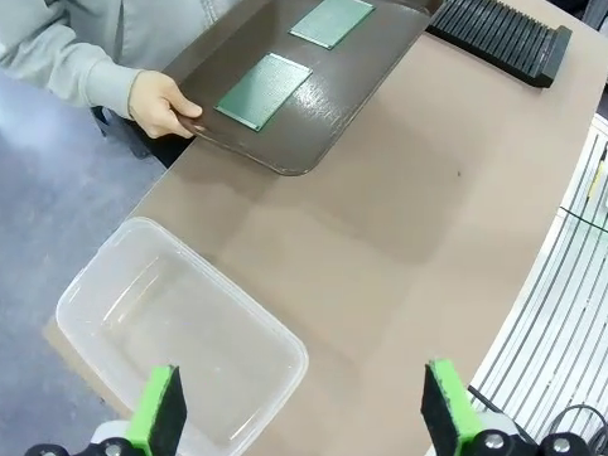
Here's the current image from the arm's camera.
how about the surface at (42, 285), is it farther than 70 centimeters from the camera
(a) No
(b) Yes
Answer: (b)
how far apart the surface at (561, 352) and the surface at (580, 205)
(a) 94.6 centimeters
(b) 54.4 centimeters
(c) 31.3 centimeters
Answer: (c)
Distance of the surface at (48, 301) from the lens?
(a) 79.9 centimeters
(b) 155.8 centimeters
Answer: (b)
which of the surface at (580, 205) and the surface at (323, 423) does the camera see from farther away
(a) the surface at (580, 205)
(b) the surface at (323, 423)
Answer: (a)
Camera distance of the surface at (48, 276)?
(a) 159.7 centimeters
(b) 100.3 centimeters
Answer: (a)
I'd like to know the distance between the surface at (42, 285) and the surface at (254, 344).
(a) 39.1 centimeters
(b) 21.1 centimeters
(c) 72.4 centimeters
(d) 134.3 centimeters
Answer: (d)
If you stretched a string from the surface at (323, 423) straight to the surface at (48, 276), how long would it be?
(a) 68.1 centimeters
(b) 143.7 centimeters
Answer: (b)
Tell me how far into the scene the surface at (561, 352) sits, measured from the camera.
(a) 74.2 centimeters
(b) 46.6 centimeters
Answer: (a)
